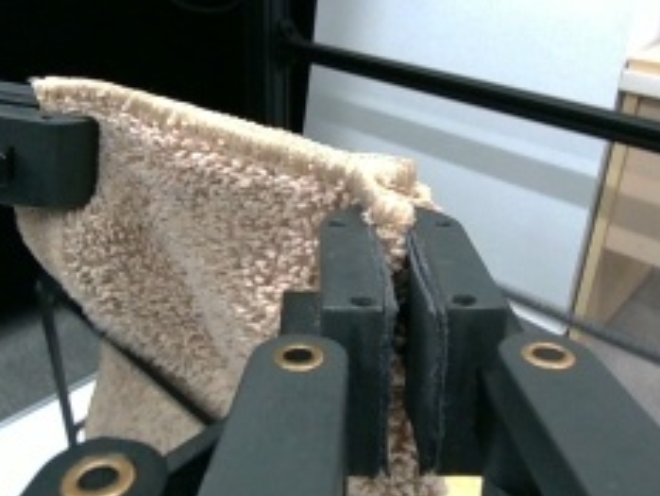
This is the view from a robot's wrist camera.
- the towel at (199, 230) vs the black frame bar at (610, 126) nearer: the towel
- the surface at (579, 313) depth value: 145 cm
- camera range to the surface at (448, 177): 153 cm
